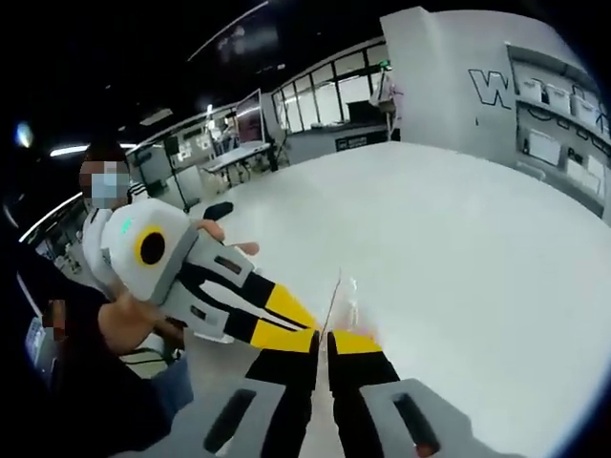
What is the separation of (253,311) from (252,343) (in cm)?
11.2

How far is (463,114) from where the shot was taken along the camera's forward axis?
4.910 feet

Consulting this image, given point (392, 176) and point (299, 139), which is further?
point (299, 139)

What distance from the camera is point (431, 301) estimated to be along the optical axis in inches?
8.05

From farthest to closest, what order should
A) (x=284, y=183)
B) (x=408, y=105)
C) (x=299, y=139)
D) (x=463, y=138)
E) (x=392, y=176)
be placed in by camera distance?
(x=299, y=139), (x=408, y=105), (x=463, y=138), (x=284, y=183), (x=392, y=176)

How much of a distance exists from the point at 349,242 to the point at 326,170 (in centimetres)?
47.8

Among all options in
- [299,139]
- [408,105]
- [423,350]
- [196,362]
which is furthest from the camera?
[299,139]

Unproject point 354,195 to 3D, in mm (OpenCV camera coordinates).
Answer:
(95, -105, 492)

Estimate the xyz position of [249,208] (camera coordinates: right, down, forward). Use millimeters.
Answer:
(-189, -81, 545)

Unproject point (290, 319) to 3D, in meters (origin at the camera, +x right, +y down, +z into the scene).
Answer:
(-0.021, 0.066, 0.152)

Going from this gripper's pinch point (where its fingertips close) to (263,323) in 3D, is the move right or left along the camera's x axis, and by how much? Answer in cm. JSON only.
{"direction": "left", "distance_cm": 5.3}

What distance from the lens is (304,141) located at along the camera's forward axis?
8.970ft

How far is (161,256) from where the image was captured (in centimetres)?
12.8

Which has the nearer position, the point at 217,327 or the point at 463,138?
the point at 217,327

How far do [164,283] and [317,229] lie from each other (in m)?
0.287

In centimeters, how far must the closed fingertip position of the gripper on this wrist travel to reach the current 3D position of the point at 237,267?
9.1

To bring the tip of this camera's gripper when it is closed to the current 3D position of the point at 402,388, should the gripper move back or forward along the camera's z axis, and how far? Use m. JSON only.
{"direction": "back", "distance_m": 0.077}

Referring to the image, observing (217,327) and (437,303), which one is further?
(437,303)

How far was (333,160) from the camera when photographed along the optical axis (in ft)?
2.747

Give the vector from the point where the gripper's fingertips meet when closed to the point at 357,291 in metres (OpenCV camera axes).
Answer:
(0.040, 0.013, 0.117)

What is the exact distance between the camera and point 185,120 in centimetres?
407.6

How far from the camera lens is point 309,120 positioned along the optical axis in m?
4.612

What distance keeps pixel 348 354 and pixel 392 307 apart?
15.4 centimetres

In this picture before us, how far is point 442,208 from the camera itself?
1.220 ft

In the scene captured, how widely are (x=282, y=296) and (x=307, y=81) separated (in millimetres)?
5442

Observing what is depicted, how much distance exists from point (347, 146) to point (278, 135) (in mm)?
3386

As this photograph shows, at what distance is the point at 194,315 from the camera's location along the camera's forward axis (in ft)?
0.456
